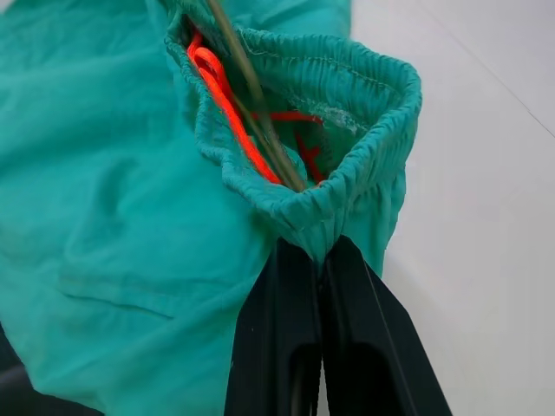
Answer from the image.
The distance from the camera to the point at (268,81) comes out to 11.9 cm.
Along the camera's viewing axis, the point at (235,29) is 11.6 cm out.
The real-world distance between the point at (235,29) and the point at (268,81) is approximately 2.0 cm.
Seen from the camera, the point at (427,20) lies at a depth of 30.0 cm.
